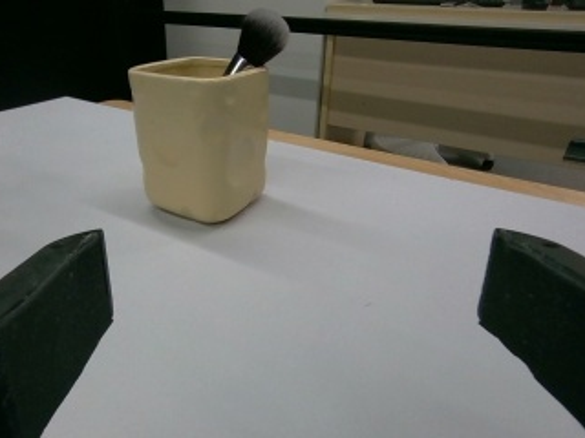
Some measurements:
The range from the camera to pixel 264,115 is 12.1 in.
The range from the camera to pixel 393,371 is 7.9 in.
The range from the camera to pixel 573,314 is 2.8 in.
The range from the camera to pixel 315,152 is 18.0 in.
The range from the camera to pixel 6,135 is 18.2 in.
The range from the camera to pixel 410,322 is 9.1 in.
